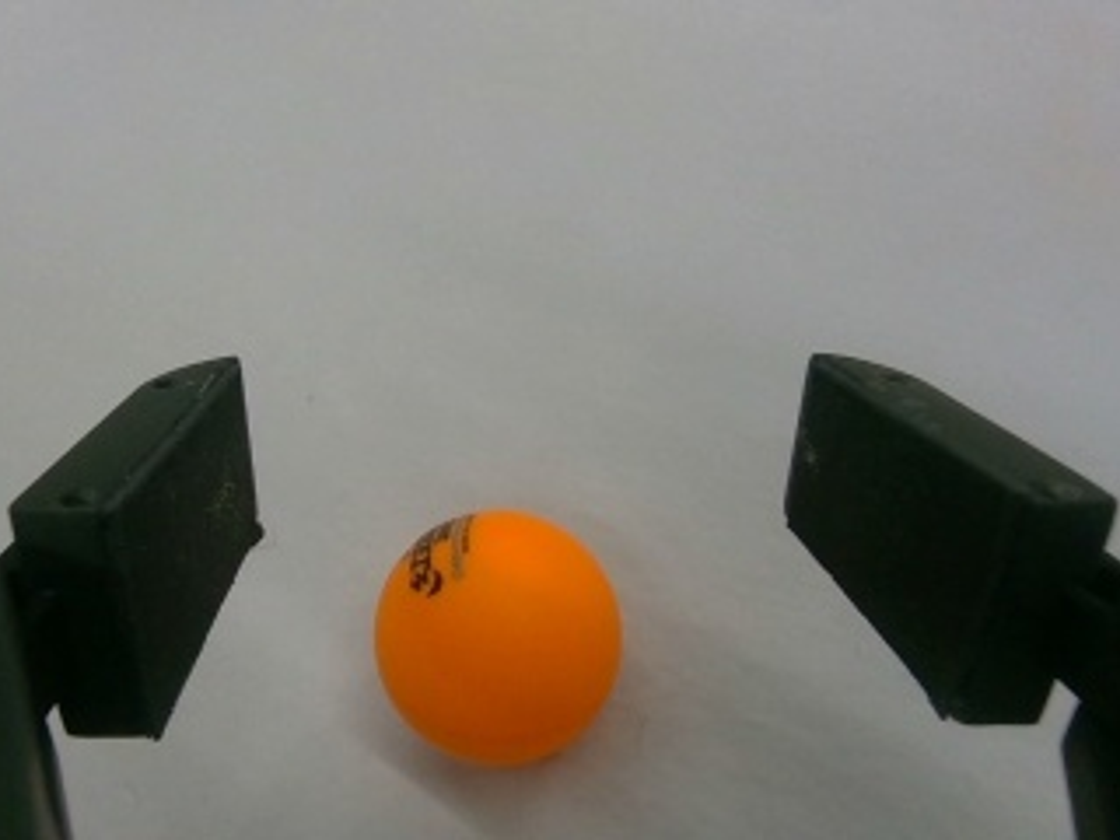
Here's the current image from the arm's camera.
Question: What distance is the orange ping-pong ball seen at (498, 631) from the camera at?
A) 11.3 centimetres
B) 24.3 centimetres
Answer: A)

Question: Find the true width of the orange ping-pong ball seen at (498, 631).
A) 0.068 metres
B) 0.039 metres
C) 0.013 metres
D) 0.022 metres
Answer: B)

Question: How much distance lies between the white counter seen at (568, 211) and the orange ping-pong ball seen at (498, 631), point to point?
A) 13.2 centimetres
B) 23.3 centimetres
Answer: A)

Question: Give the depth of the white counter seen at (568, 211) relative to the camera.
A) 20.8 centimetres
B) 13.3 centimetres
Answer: A)

